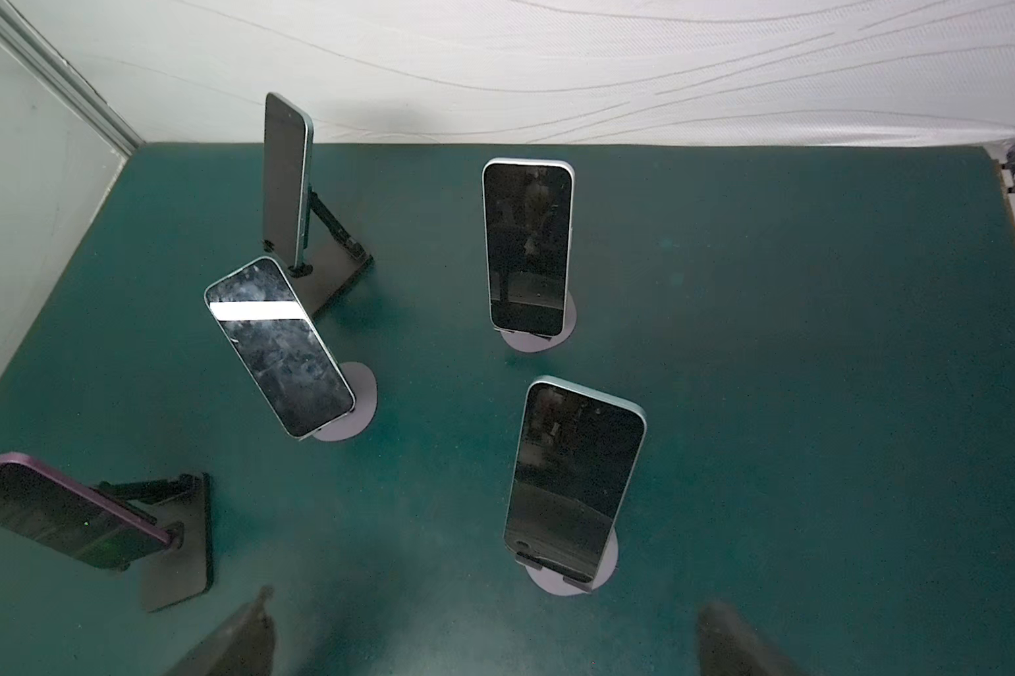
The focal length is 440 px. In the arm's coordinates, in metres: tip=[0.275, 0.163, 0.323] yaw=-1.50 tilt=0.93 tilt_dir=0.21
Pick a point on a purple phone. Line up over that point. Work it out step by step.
Purple phone: pixel (12, 492)
Spot straight below the gripper: (551, 605)
Gap right in the picture: about -0.376 m
Gap up in the picture: about 0.074 m
Picture right, in the arm's axes = (cos(yaw), sin(yaw)) = (cos(-1.50), sin(-1.50)) = (0.071, -0.997)
Picture up, in the arm's axes = (-sin(yaw), cos(yaw)) = (0.997, 0.071)
Move = gap right * picture right + gap up * picture up = -0.376 * (0.071, -0.997) + 0.074 * (0.997, 0.071) = (0.047, 0.380) m
Target = tip + move = (0.275, 0.163) + (0.047, 0.380) = (0.322, 0.543) m
Distance to move = sqrt(0.047^2 + 0.380^2) = 0.383 m
Lined up before the move (within 0.02 m)? 0.383 >= 0.02, so no
